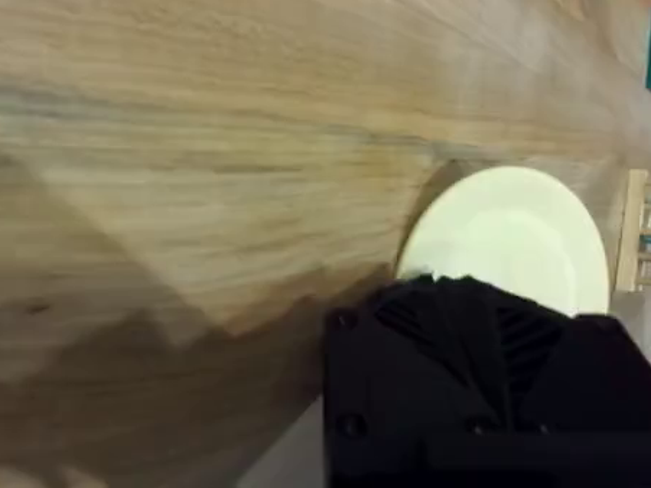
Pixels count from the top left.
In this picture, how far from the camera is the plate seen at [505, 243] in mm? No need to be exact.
approx. 225 mm
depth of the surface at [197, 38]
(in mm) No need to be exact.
approx. 122 mm
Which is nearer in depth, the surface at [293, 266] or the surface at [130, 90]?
the surface at [130, 90]
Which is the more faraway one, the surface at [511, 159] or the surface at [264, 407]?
the surface at [511, 159]
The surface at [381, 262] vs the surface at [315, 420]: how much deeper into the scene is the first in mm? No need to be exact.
approx. 29 mm
